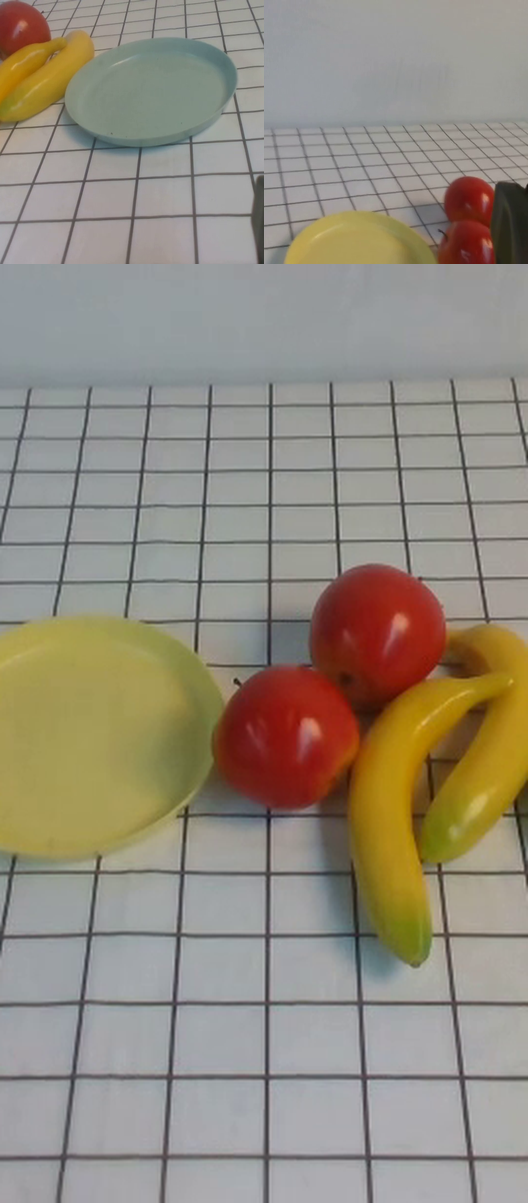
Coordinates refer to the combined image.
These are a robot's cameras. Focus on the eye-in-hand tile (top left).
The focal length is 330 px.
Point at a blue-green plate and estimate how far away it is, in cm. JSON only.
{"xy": [148, 87], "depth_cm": 38.2}
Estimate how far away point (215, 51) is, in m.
0.392
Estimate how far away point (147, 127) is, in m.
0.332
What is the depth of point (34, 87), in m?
0.362
